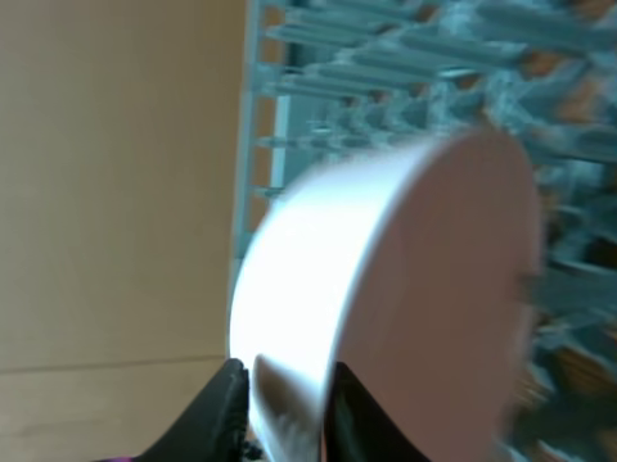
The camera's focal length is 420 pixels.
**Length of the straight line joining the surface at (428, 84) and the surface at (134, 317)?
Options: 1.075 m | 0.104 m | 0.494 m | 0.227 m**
0.494 m

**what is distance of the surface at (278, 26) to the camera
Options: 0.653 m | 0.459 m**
0.459 m

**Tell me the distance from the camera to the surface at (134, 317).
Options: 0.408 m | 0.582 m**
0.582 m

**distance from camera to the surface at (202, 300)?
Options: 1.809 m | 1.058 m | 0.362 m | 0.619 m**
0.619 m

